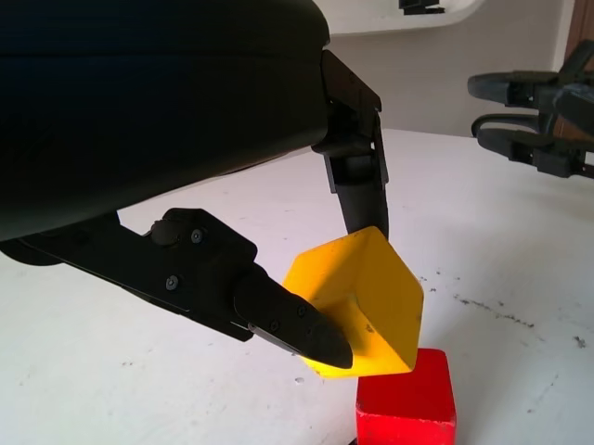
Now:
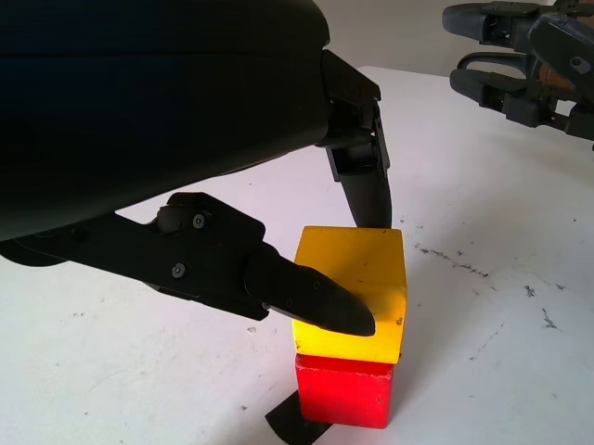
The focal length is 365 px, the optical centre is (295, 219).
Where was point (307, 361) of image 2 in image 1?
[368, 406]
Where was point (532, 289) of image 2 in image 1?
[582, 340]
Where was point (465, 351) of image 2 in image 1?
[521, 404]
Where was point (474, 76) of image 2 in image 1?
[501, 134]
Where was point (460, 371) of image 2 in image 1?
[520, 425]
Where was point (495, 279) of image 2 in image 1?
[541, 330]
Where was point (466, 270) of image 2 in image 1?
[510, 320]
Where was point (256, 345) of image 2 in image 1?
[305, 395]
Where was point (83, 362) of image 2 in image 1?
[134, 412]
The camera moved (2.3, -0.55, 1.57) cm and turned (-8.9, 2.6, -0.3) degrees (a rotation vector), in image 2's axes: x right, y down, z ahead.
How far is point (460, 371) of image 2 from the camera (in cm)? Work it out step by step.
Match in image 1: (520, 425)
Lens distortion: small
Without the rotation = (520, 425) rotated by (8.9, -2.6, 0.3) degrees = (482, 353)
Disparity in x = 482 - 460 = 22 px
Pixels from centre = 482 - 295 = 187 px
Depth = (focal length * move right - pixels from centre * move ahead) / disparity = (365 * 2.3 - 187 * 1.57) / 22 = (839.5 - 293.59) / 22 = 545.91 / 22 = 24.8 cm
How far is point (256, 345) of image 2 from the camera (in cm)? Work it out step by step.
Match in image 1: (305, 395)
Lens distortion: small
Without the rotation = (305, 395) rotated by (8.9, -2.6, 0.3) degrees = (288, 329)
Disparity in x = 288 - 256 = 32 px
Pixels from centre = 288 - 295 = -7 px
Depth = (focal length * move right - pixels from centre * move ahead) / disparity = (365 * 2.3 - (-7) * 1.57) / 32 = (839.5 - (-10.99)) / 32 = 850.49 / 32 = 26.6 cm
